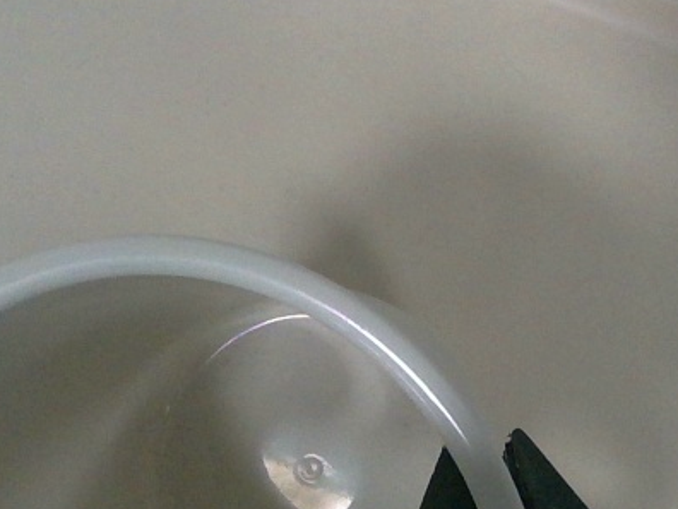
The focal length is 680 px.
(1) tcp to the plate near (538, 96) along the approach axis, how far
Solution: ~5.1 in
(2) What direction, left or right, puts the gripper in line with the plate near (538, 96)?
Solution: right
